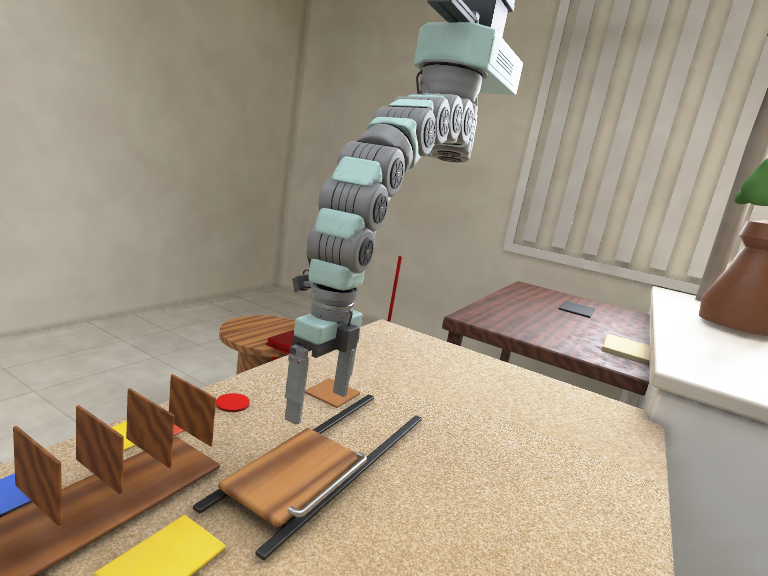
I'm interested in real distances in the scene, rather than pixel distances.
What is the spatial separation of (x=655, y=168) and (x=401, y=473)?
271.5 cm

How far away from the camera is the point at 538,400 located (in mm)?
1254

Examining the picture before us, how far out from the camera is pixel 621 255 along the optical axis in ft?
9.557

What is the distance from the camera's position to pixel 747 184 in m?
1.755

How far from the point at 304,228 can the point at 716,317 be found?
320.1 cm

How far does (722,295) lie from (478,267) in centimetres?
171.5

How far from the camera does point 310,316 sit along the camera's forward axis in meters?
0.668

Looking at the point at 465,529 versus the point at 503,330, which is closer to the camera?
the point at 465,529

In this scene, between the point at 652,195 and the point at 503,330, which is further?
the point at 652,195

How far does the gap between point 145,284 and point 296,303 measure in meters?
1.231

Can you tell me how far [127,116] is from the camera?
2.849 m

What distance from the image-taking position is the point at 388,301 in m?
3.847

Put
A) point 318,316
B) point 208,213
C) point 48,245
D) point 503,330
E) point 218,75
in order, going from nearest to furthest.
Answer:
point 318,316 → point 503,330 → point 48,245 → point 218,75 → point 208,213

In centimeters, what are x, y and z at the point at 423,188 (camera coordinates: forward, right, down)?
(355.0, 30.7, -77.4)

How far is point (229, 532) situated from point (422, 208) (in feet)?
10.247

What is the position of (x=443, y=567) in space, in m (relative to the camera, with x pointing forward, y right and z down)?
(0.659, 0.086, 0.404)

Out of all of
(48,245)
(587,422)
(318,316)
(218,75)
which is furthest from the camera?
(218,75)

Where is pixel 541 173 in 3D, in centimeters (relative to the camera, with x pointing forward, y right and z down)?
(308.7, 106.6, -77.5)

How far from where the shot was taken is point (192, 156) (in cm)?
331.2

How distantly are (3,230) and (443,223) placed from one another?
2.723 metres

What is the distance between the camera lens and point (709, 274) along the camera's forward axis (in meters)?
2.352

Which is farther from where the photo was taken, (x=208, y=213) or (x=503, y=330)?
(x=208, y=213)

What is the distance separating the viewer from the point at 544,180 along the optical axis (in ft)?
10.115
